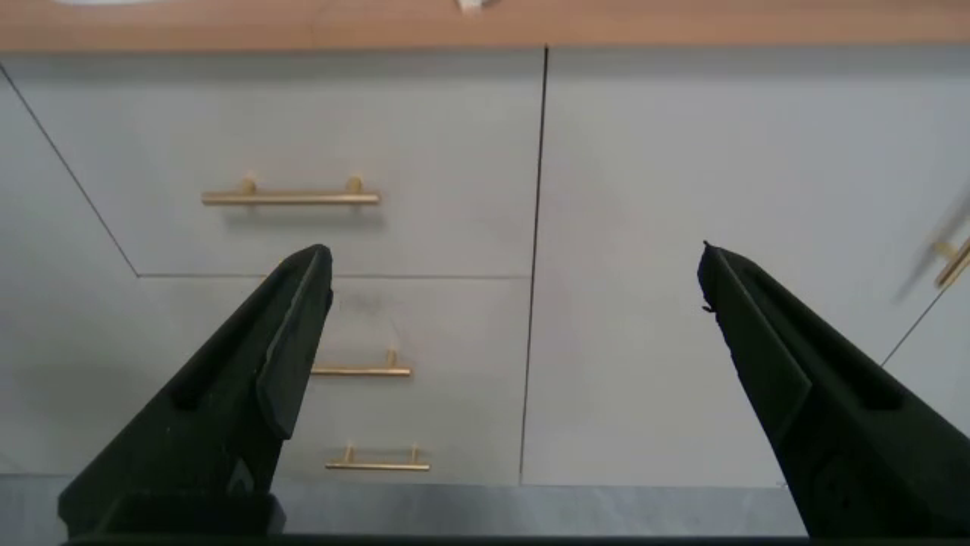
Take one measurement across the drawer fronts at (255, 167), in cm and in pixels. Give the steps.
Physical size ≈ 37.6 cm
Edge pixels: (73, 170), (532, 163)
Size in pixels = √((532 − 73)² + (170 − 163)²) = 459 px
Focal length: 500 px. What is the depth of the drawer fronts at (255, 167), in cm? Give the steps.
Distance from the camera = focal length × physical size ÷ size in pixels = 500 × 37.6 ÷ 459 = 41.0 cm
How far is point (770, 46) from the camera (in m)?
0.318
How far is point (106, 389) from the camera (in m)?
0.629
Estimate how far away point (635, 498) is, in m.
0.824
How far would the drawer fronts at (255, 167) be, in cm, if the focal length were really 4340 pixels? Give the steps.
Distance from the camera = focal length × physical size ÷ size in pixels = 4340 × 37.6 ÷ 459 = 355.5 cm
